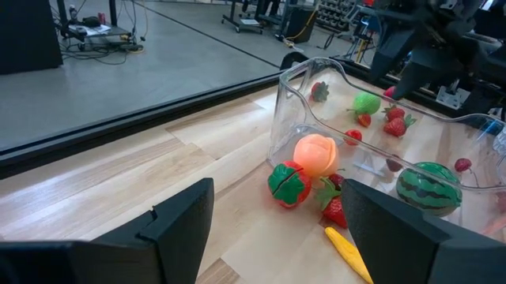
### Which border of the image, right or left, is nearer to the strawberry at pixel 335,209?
Right

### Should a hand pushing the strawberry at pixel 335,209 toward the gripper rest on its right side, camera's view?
Yes

